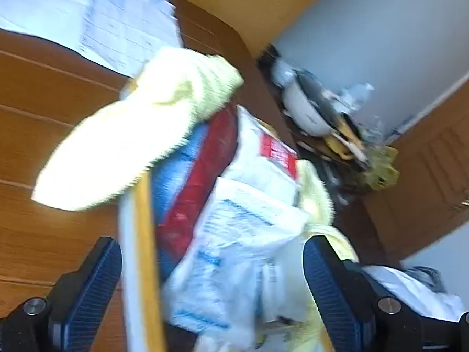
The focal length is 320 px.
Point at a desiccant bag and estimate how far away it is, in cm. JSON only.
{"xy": [238, 248], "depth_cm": 16.3}
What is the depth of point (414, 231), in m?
2.268
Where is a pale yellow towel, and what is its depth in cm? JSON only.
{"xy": [134, 138], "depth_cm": 19.1}
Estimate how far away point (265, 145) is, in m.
0.249
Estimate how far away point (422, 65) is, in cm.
184.9
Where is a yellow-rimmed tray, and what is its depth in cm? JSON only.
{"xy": [144, 311], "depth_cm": 15.6}
